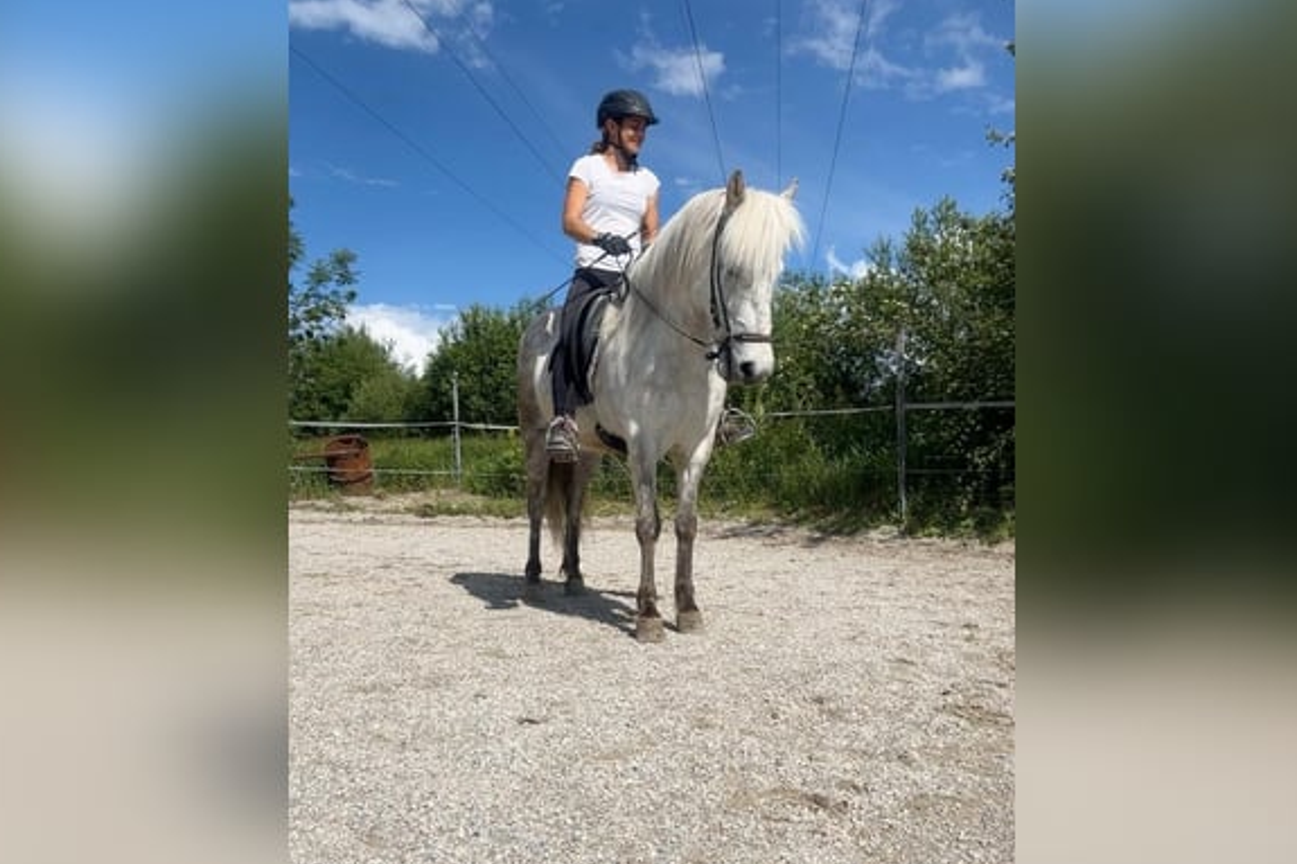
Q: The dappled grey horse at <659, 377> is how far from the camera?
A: 10.5 feet
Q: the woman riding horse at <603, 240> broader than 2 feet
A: no
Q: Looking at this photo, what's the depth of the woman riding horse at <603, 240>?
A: 11.6 feet
